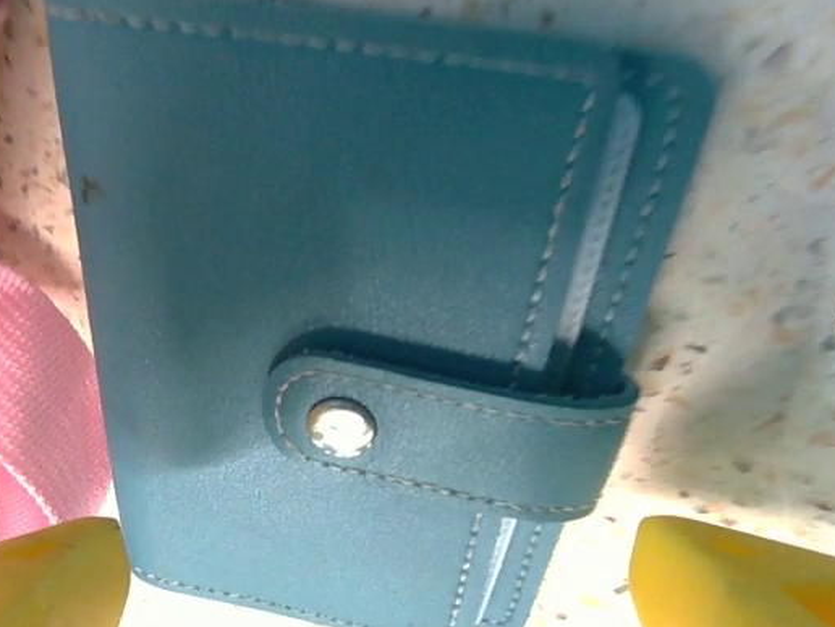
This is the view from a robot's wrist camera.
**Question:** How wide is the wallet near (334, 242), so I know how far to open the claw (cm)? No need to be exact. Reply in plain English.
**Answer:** I'd say 7 cm.

